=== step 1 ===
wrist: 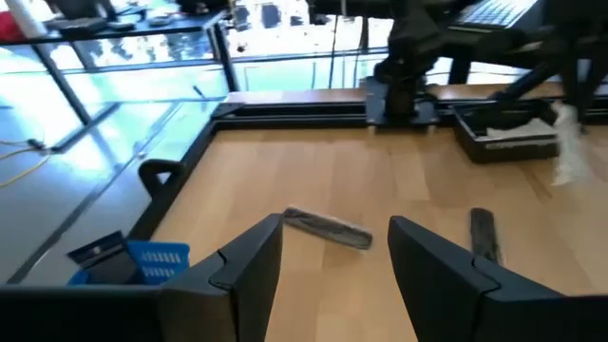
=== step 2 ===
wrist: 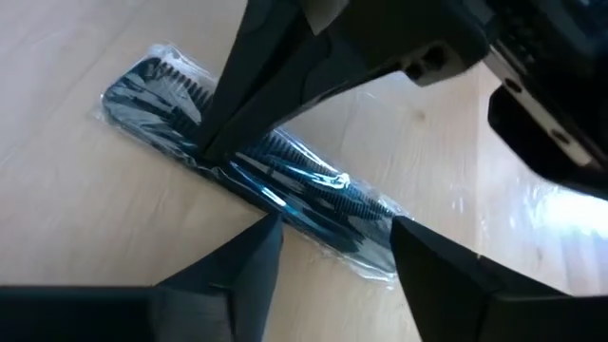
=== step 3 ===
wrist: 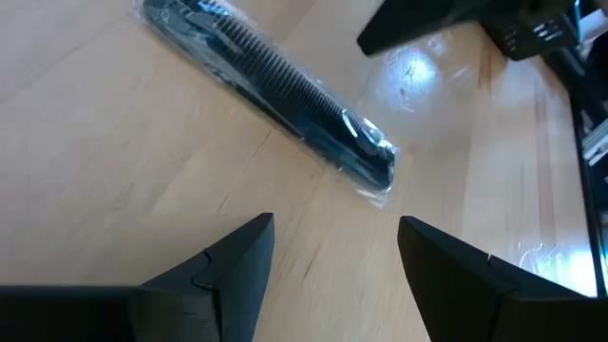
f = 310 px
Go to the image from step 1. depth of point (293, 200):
0.452 m.
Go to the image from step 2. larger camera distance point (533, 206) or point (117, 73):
Point (533, 206).
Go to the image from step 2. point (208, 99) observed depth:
0.114 m.
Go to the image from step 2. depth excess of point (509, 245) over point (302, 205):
0.058 m.
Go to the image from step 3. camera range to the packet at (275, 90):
0.131 m.
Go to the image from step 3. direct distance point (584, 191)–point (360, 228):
0.338 m.
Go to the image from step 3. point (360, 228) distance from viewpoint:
0.135 m.
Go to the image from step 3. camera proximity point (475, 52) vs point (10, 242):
Point (10, 242).
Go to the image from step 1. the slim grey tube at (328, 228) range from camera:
0.403 m.
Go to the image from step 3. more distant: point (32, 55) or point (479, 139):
Point (479, 139).
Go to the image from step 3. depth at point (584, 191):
0.329 m.
